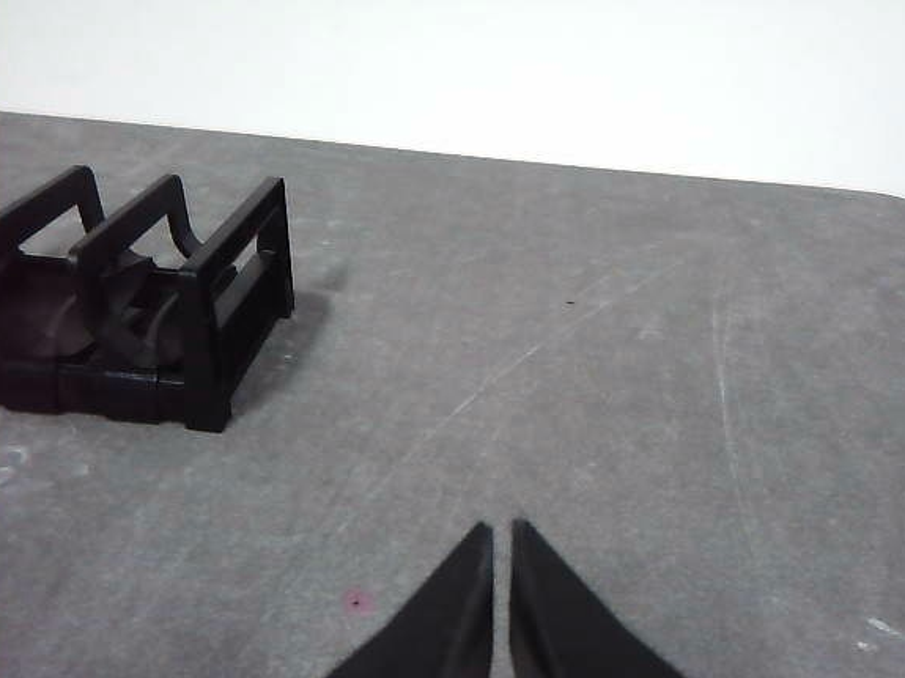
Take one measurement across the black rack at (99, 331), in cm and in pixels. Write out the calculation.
Physical size: about 10.7 cm
Edges: (129, 419), (142, 193)
Size in the image = sqrt((142 - 129)^2 + (419 - 193)^2) = 226 px
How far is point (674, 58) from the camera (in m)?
0.641
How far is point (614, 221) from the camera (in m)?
0.585
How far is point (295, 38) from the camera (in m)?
0.638
